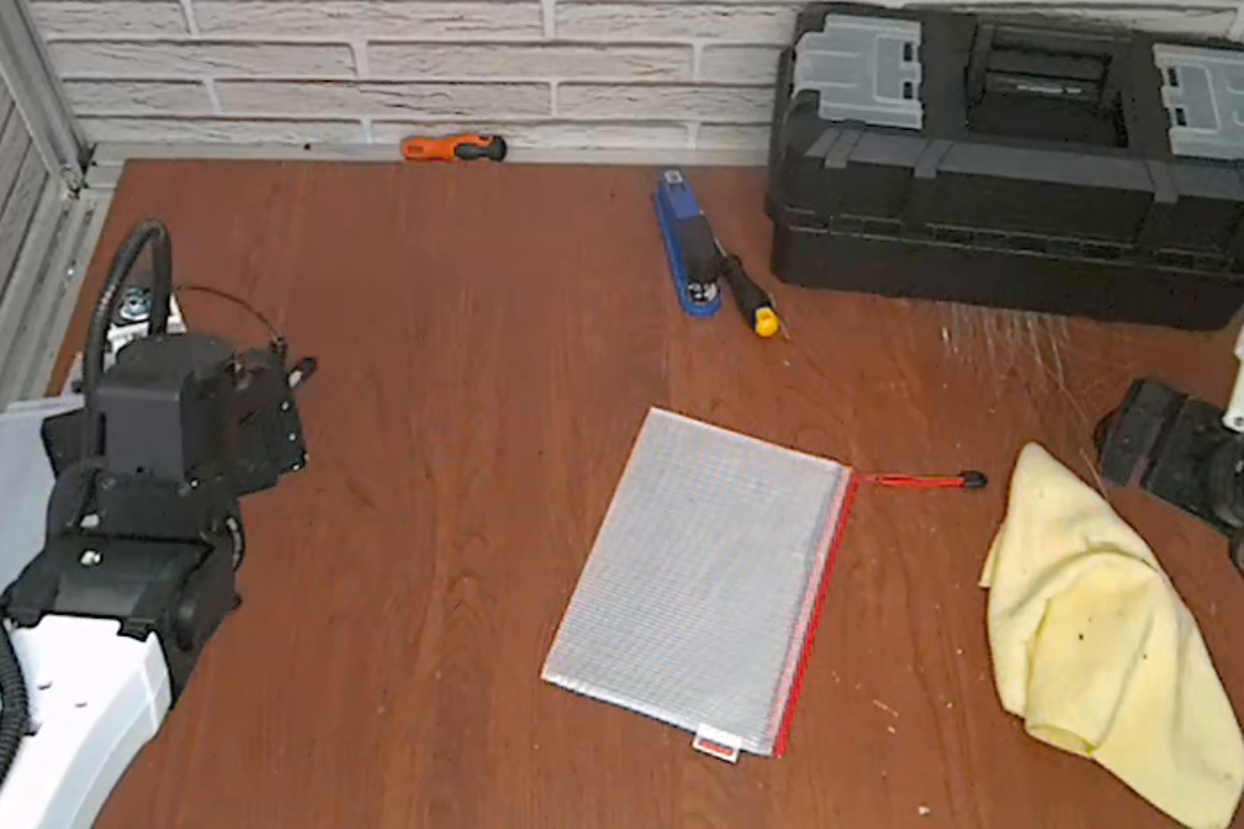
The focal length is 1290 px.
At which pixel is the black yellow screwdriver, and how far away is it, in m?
(747, 293), 1.114 m
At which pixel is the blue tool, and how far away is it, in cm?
(695, 261), 108.9 cm
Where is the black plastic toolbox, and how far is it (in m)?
(1011, 173), 0.996 m
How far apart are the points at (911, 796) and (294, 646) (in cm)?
44.1
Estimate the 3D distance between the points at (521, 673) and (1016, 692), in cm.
34.5
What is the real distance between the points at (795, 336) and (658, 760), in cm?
38.2
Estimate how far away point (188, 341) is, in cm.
66.1
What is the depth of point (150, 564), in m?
0.585
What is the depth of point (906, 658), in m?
0.924
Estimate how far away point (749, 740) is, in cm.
88.0
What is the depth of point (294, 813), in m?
0.852
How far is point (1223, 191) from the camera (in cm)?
98.4
